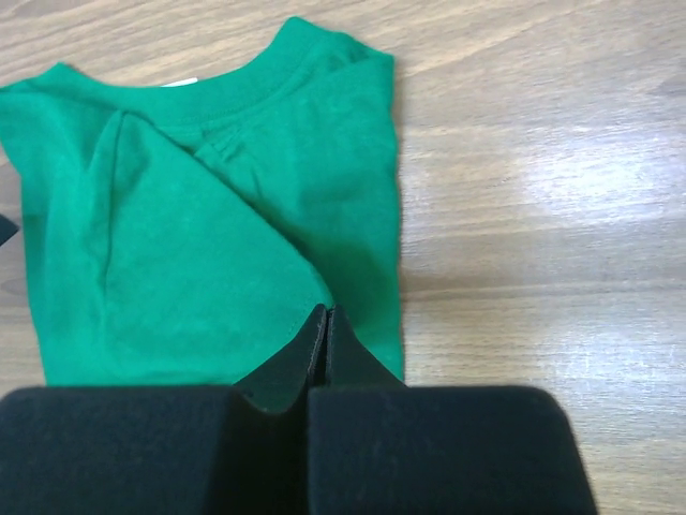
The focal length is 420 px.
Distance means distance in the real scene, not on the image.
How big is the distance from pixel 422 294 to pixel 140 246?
0.154 m

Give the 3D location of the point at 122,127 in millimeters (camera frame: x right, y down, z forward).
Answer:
(-118, -70, 220)

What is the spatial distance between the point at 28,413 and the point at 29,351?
1.056 ft

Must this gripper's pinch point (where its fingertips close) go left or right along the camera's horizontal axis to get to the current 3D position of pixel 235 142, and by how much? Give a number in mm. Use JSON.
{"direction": "left", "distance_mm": 48}

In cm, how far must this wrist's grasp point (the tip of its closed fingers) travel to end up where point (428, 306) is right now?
6.4

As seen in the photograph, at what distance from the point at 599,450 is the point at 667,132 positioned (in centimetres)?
13.2

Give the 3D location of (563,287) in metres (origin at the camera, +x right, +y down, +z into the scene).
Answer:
(0.091, 0.011, 0.176)

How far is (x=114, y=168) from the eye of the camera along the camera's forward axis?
0.222 meters

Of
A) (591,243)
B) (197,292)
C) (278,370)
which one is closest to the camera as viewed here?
(278,370)

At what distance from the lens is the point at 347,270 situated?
0.195 m

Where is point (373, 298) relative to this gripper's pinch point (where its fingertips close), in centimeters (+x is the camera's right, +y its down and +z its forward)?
(1.9, -0.2, 4.6)

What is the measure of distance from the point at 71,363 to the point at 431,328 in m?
0.222

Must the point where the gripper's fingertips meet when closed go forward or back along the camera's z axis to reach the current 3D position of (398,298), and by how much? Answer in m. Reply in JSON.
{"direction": "forward", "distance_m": 0.046}

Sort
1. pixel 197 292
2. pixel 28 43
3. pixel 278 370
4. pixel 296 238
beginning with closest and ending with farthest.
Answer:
pixel 278 370 < pixel 296 238 < pixel 197 292 < pixel 28 43

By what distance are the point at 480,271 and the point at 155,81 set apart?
19.6 cm

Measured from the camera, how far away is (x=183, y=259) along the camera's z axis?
0.222 meters

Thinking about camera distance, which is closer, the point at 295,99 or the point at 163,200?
the point at 295,99

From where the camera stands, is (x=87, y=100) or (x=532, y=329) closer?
(x=532, y=329)

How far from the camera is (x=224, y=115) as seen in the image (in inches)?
8.19

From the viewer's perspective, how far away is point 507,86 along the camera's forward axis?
0.172 meters

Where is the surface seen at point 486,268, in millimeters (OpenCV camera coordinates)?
(62, 4, 185)

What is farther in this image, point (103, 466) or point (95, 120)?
point (95, 120)

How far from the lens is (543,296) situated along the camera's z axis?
0.179 m

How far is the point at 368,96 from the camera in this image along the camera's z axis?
0.177m

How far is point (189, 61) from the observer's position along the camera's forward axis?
218 mm

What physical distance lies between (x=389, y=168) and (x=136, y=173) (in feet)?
0.448

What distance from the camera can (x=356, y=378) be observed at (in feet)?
0.276
